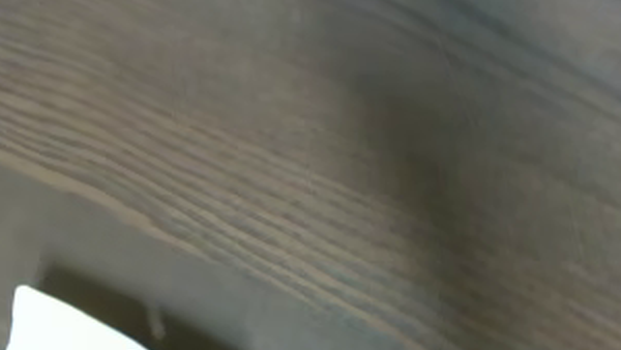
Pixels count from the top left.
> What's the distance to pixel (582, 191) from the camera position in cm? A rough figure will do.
45 cm
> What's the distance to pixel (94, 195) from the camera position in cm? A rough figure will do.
44 cm
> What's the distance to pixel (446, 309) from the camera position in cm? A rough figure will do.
42 cm
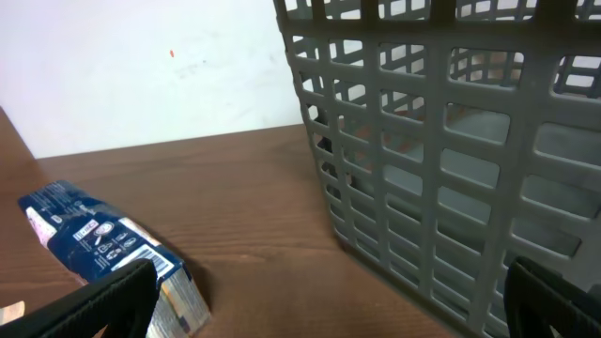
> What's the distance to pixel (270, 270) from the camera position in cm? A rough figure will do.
31 cm
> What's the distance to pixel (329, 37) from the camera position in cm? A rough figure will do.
17 cm
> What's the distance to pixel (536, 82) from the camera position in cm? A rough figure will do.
10 cm
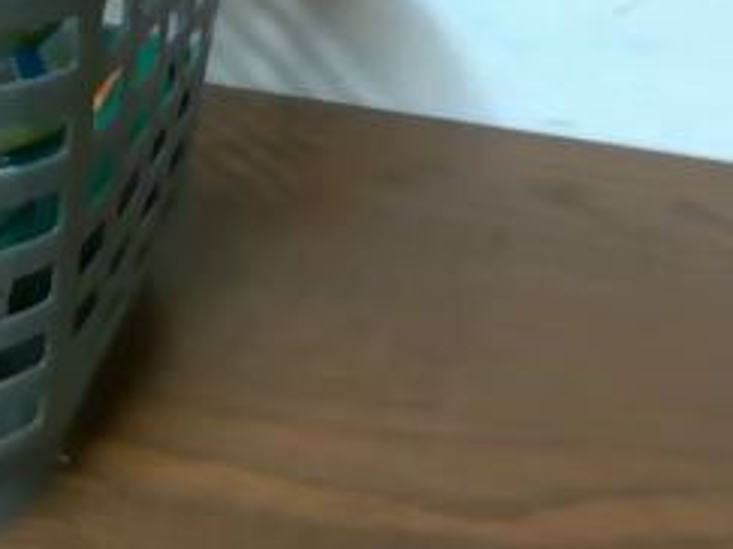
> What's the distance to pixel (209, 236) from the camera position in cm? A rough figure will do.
47 cm
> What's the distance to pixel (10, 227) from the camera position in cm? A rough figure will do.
24 cm
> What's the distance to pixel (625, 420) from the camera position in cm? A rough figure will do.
40 cm
